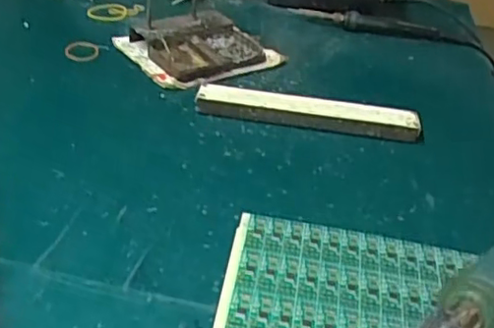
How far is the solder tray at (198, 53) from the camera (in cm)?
66.4
